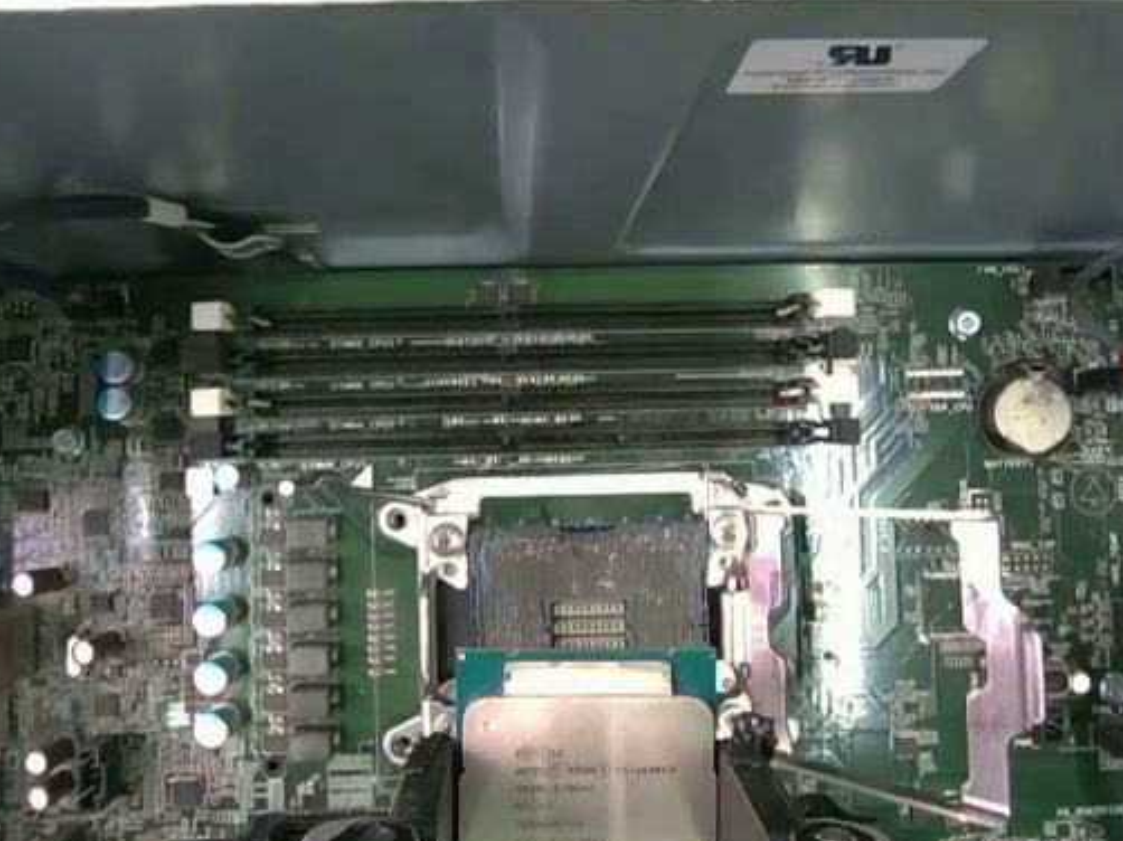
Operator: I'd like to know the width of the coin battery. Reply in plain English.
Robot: I'd put it at 2.4 cm.
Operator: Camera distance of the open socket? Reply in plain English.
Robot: Its depth is about 22.1 cm.
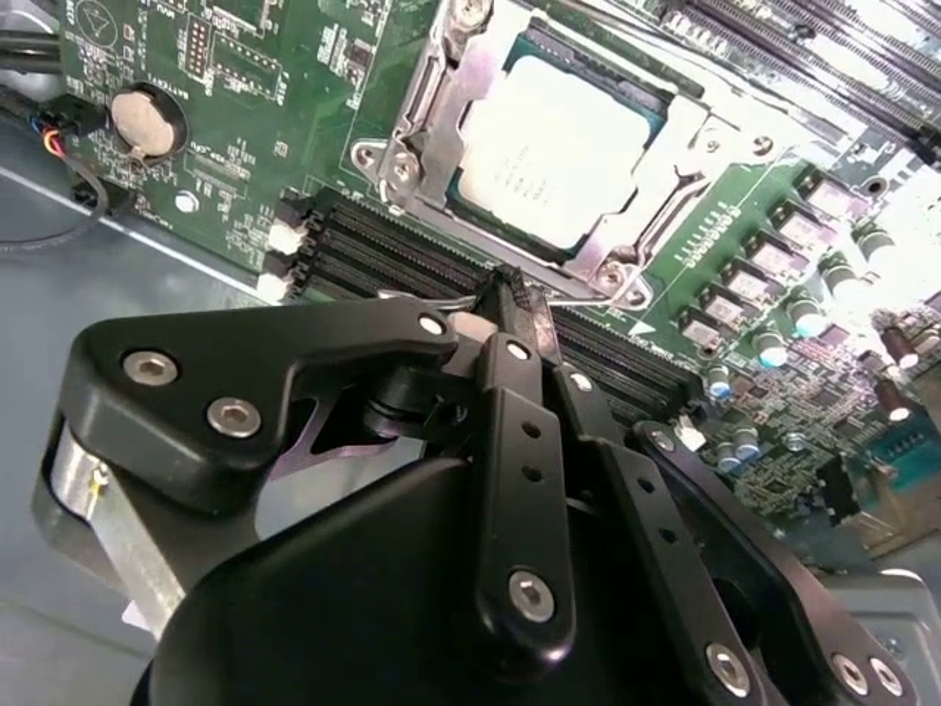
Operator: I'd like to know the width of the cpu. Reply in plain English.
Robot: I'd put it at 4.8 cm.
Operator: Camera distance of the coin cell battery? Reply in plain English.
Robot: Its depth is about 17.8 cm.
